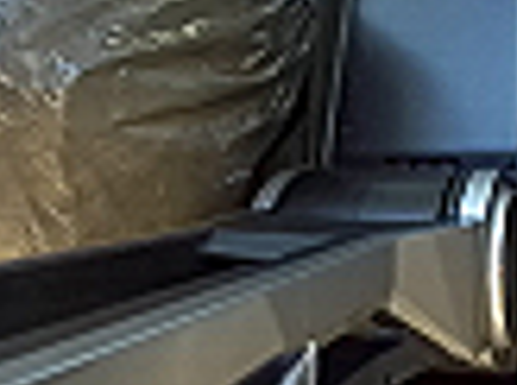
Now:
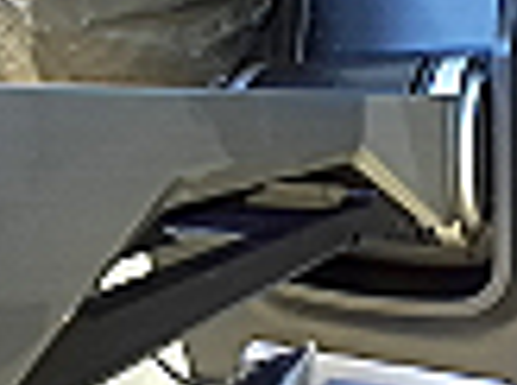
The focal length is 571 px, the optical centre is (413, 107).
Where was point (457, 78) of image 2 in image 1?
[484, 203]
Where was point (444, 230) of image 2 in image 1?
[475, 357]
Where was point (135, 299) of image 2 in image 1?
out of view
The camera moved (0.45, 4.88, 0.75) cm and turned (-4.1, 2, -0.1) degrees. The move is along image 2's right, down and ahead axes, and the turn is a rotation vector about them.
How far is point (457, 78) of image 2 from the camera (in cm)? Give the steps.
In image 1: (484, 203)
Lens distortion: small
With the camera's turn undone = (484, 203) rotated by (4.1, -2, 0.1) degrees = (463, 161)
Shift in y = 161 - 78 = 83 px
Pixels from centre = 161 - 107 = 54 px
Depth = (focal length * move down - pixels from centre * move ahead) / shift = (571 * 4.88 - 54 * 0.75) / 83 = (2786.48 - 40.5) / 83 = 2745.98 / 83 = 33.1 cm
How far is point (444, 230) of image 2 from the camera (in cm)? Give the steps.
In image 1: (475, 357)
Lens distortion: small
With the camera's turn undone = (475, 357) rotated by (4.1, -2, 0.1) degrees = (453, 309)
Shift in y = 309 - 230 = 79 px
Pixels from centre = 309 - 107 = 202 px
Depth = (focal length * move down - pixels from centre * move ahead) / shift = (571 * 4.88 - 202 * 0.75) / 79 = (2786.48 - 151.5) / 79 = 2634.98 / 79 = 33.4 cm
